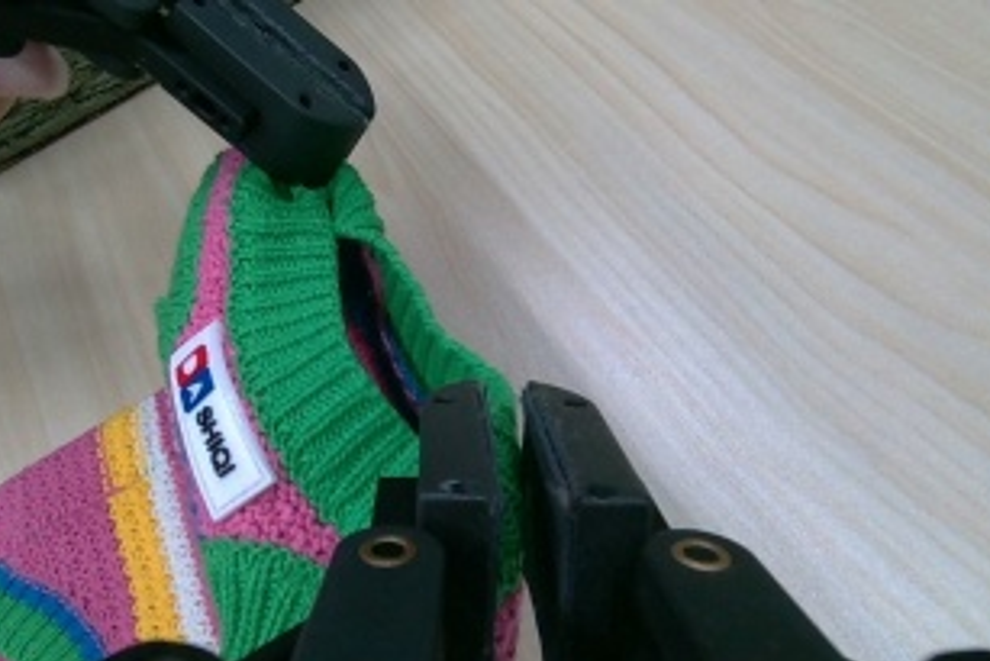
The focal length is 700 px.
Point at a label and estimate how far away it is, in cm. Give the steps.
Position in the image: (230, 465)
Edge pixels: (182, 433), (243, 412)
Apparent span = sqrt((243 - 182)^2 + (433 - 412)^2) = 65 px
Physical span ≈ 1.2 cm
Distance from the camera = focal length * physical span / apparent span = 700 * 1.2 / 65 = 12.9 cm
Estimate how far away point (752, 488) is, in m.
0.187
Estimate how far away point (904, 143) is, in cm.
22.2
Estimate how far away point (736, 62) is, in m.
0.252
